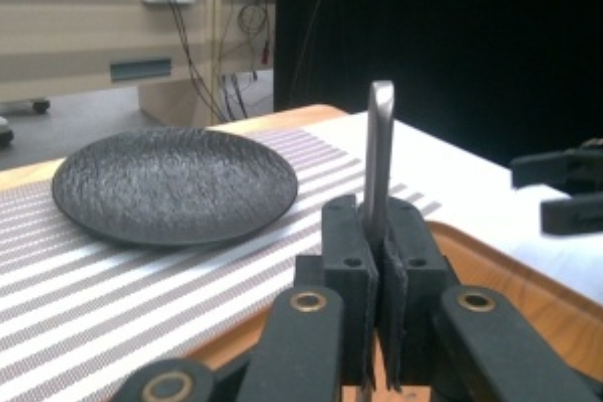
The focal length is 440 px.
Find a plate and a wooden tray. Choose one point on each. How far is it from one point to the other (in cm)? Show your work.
Plate: pixel (171, 185), depth ≈ 40.0 cm
Wooden tray: pixel (591, 336), depth ≈ 31.9 cm
Gap across the image ≈ 35.6 cm
Depth gap = 40.0 - 31.9 = 8.1 cm
Distance = √(gap across the image² + depth gap²) = √(35.6² + 8.1²) = 36.5 cm
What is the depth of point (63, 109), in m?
1.975
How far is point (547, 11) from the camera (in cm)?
96.5
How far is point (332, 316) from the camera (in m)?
0.066
